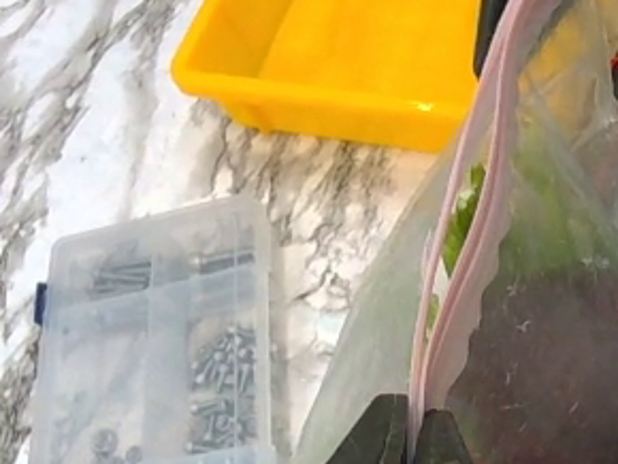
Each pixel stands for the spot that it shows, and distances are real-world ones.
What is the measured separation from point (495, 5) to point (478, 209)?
0.388 ft

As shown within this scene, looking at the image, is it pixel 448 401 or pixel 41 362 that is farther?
pixel 41 362

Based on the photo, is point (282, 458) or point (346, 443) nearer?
point (346, 443)

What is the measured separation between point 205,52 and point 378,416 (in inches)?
17.79

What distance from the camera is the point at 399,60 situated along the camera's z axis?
1.841 feet

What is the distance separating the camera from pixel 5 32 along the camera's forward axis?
73.3 cm

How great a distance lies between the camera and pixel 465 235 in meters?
0.16

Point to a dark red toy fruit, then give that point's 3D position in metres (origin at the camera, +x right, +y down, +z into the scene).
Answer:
(578, 390), at (0.060, 0.035, 0.178)

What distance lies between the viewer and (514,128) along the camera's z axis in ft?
0.59

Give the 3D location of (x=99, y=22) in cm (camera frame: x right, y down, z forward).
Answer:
(-15.8, -15.9, 69.7)

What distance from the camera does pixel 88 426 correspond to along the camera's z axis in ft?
1.66

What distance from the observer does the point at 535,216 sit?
17.9cm

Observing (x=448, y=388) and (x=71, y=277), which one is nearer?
(x=448, y=388)

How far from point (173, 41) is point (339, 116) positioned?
201mm

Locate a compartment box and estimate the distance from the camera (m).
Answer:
(152,369), 0.507 m

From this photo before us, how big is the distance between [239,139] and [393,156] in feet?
0.37

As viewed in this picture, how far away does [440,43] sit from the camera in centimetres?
55.6

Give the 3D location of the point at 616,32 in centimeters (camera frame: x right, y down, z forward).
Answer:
(19.1, -12.4, 50.9)

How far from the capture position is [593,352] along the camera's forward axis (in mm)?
183
